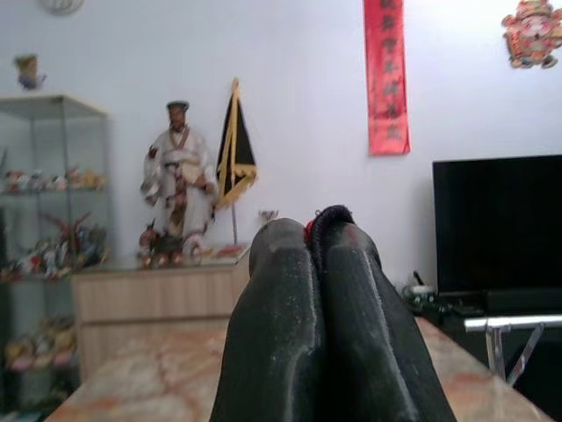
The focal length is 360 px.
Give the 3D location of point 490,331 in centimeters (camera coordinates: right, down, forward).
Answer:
(42.8, 25.4, 73.7)

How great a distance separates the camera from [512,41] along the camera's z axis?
1745mm

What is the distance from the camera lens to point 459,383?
2.204 feet

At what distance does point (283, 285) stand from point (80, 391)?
869mm

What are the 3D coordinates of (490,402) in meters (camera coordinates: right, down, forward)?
(0.349, 0.326, 0.602)

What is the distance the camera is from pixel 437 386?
0.06 metres

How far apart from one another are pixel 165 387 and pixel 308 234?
77.6 cm

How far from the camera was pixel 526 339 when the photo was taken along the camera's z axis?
73.8 cm

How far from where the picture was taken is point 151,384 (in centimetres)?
73.9

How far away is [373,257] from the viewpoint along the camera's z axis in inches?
3.05

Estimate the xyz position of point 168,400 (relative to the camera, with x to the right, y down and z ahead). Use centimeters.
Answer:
(-22.0, 36.3, 67.7)

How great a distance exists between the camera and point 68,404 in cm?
68.7

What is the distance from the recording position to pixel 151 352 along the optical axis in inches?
35.42

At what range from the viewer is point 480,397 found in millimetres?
617
